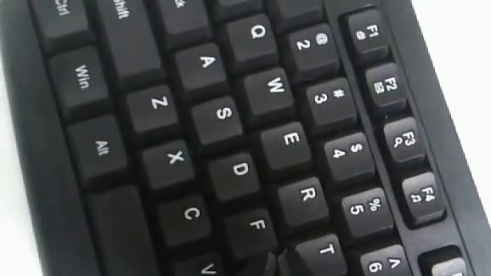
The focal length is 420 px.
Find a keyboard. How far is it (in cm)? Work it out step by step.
Position in the image: (152, 110)
Opposite edges: (31, 203), (480, 203)
Size in the image = 480 - 31 = 449 px
Actual size ≈ 14.6 cm
Distance from the camera = focal length × actual size / size in the image = 420 × 14.6 / 449 = 13.7 cm
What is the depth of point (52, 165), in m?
0.136
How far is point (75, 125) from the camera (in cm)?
13.5
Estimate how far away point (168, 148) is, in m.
0.134
